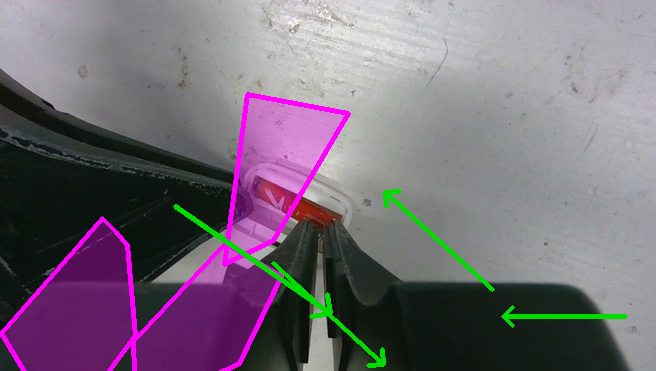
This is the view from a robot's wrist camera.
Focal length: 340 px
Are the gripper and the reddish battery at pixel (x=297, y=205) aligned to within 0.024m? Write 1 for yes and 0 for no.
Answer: 1
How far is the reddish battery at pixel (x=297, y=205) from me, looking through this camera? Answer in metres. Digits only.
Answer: 0.159
